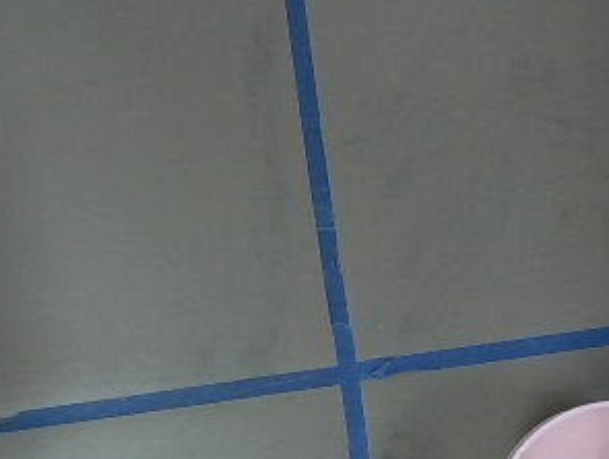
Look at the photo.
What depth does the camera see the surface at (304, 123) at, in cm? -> 50.2 centimetres
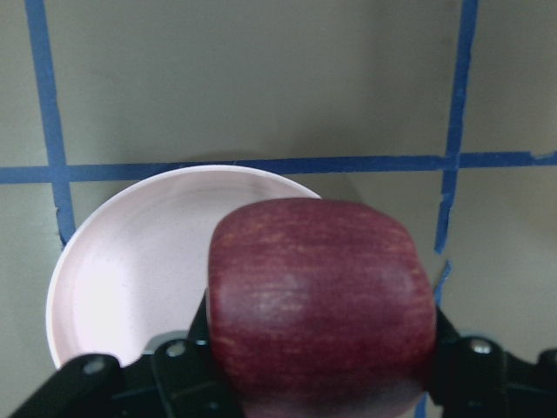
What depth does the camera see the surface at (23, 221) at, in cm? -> 24.4 centimetres
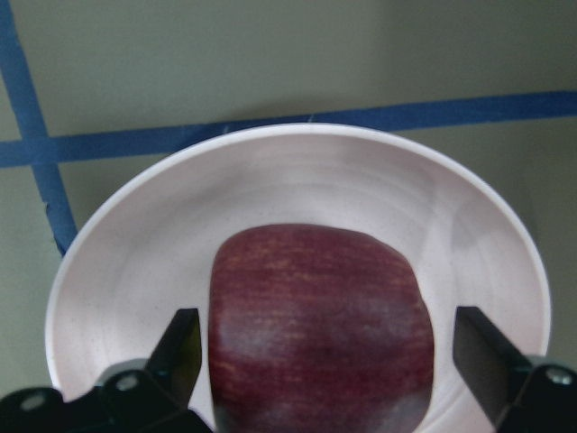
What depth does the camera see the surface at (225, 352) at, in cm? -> 10.8 centimetres
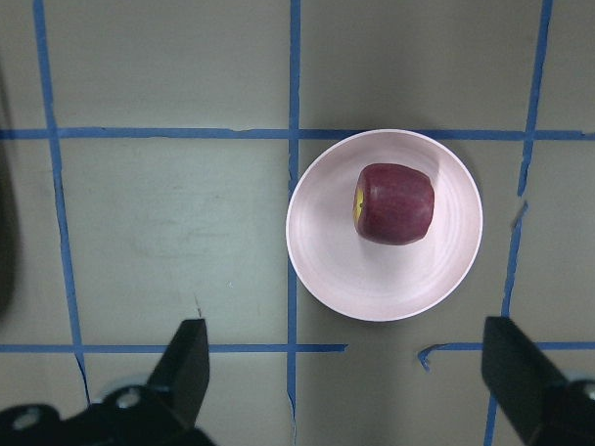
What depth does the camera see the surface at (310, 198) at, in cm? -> 46.8 centimetres
